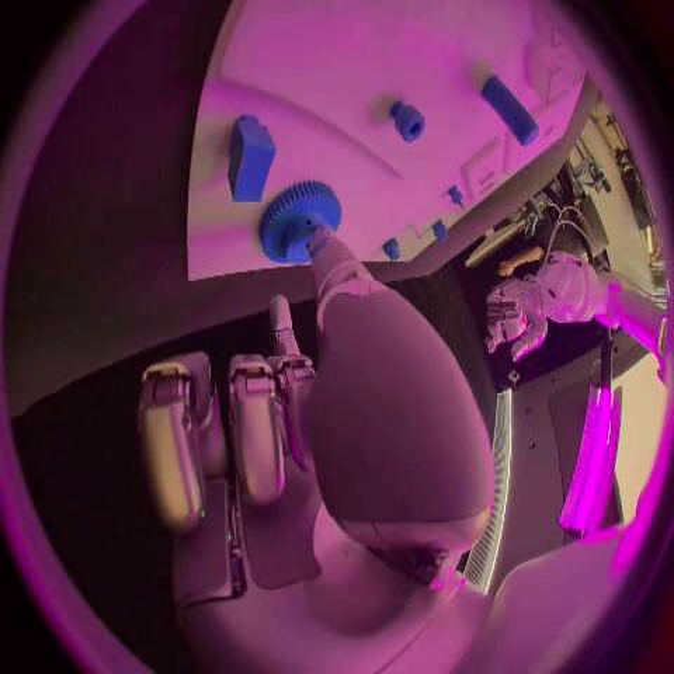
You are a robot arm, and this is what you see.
Depth-wise, of the surface at (433, 209) and the gear located at (295, 223), the nearer is the gear located at (295, 223).
The surface at (285, 250) has a depth from the camera of 12.5cm.
The surface at (367, 181) is at a depth of 12.4cm.
The z-distance from the camera to the surface at (346, 180) is 11.5cm.
